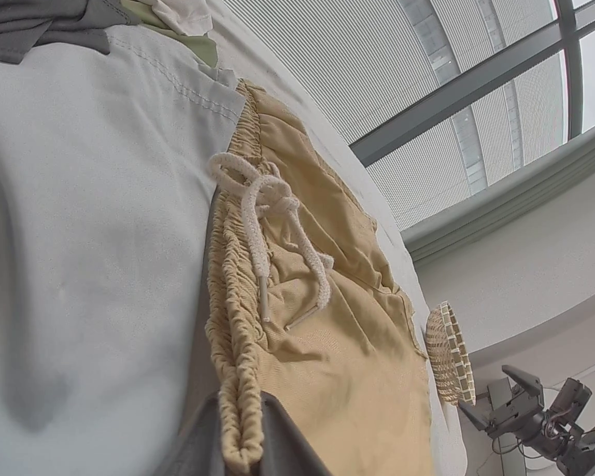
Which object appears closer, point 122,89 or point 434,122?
point 122,89

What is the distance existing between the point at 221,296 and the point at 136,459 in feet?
0.22

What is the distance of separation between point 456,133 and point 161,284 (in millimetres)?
1744

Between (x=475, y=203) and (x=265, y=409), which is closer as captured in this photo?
(x=265, y=409)

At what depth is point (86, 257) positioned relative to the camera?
2.32 inches

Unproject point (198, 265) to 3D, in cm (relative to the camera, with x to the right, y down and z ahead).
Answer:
(-4.3, 1.2, 11.2)

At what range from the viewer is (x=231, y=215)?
5.21 inches

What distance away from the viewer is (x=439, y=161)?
1538 mm

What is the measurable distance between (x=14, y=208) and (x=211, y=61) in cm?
30.7

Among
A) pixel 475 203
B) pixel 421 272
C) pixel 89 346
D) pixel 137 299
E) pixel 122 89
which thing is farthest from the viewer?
pixel 421 272

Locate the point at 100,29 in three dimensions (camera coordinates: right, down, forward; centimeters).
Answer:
(-9.6, -11.5, 9.6)

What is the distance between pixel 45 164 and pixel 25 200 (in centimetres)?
1.4

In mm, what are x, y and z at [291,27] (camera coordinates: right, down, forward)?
(18, -887, 981)

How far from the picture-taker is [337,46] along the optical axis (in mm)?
1086

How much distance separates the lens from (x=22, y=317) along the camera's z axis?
39 millimetres

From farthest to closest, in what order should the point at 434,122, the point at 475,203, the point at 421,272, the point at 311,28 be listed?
1. the point at 421,272
2. the point at 475,203
3. the point at 434,122
4. the point at 311,28

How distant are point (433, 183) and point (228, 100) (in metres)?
1.76

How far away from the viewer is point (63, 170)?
0.06 meters

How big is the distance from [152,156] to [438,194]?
6.306 ft

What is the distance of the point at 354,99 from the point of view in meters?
1.31

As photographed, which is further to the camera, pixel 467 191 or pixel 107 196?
pixel 467 191

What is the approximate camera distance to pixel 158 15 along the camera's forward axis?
0.17m

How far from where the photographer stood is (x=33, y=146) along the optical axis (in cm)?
4.7
